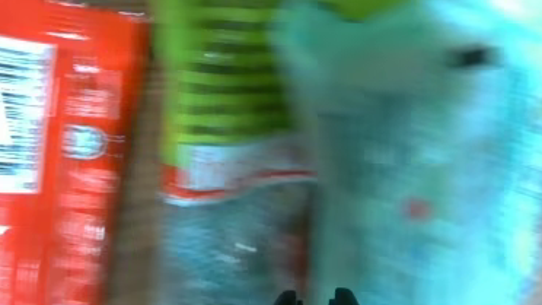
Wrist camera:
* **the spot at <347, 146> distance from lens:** 4.1 in
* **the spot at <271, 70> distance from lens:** 4.4 in
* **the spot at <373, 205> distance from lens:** 4.2 in
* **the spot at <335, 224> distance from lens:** 4.3 in
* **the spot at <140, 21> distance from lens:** 4.6 in
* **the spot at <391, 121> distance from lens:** 4.1 in
